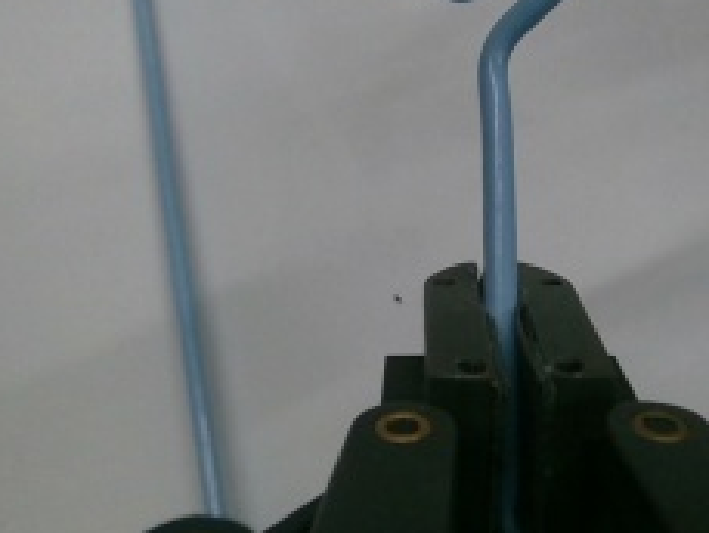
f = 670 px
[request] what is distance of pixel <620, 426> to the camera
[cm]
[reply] 6.2 centimeters.
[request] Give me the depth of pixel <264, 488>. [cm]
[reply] 14.4 centimeters.
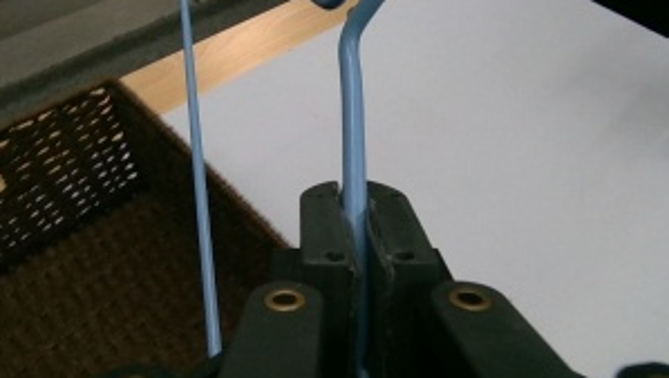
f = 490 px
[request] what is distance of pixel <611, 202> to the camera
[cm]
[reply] 46.1 centimeters.
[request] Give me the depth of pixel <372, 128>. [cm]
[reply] 48.3 centimeters.
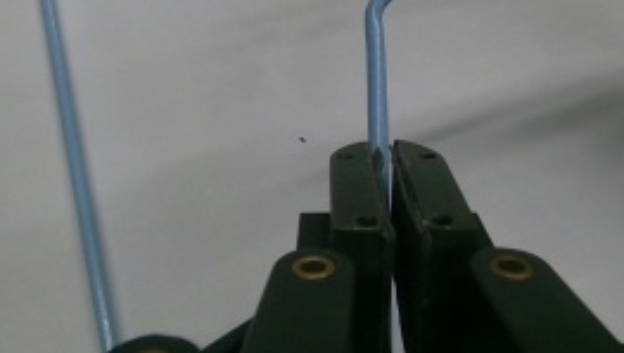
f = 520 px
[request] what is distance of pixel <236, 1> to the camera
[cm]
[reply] 19.0 centimeters.
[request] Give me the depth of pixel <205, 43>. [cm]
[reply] 17.9 centimeters.
